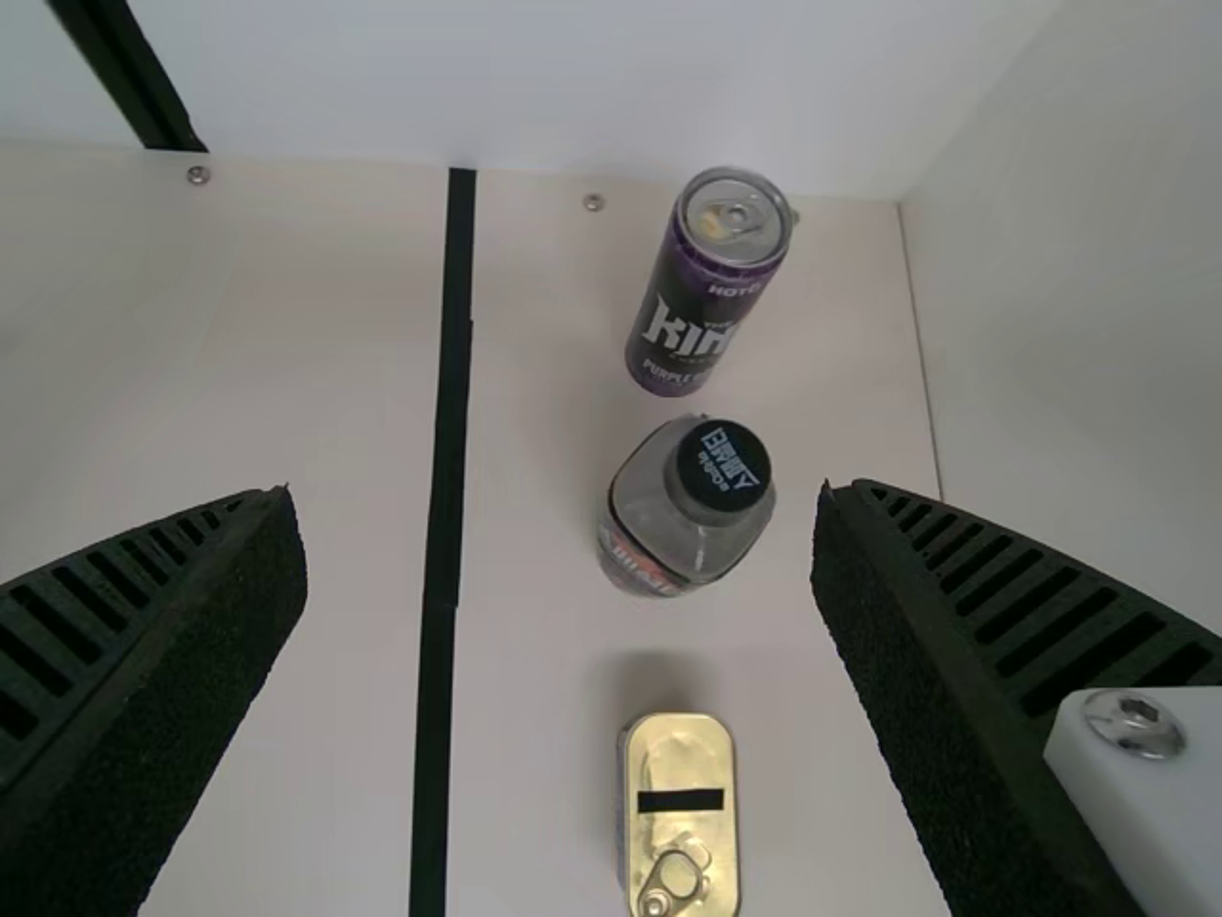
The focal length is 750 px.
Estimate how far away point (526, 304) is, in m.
0.482
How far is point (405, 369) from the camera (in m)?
0.457
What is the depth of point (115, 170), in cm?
47.1
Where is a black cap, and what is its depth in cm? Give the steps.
Location: (722, 459)
Edge pixels: (678, 466), (770, 466)
Apparent size = 770 − 678 = 92 px
Physical size ≈ 3.6 cm
Depth = focal length × physical size / apparent size = 750 × 3.6 / 92 = 29.3 cm
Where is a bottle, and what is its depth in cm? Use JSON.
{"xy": [694, 495], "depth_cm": 28.6}
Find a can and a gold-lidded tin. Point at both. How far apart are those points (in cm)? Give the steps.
Can: at (732, 220), depth ≈ 34.3 cm
Gold-lidded tin: at (676, 755), depth ≈ 36.8 cm
Gap in the image plane ≈ 25.6 cm
Depth gap = 36.8 − 34.3 = 2.5 cm
Total distance = √(gap in the image plane² + depth gap²) = √(25.6² + 2.5²) = 25.7 cm
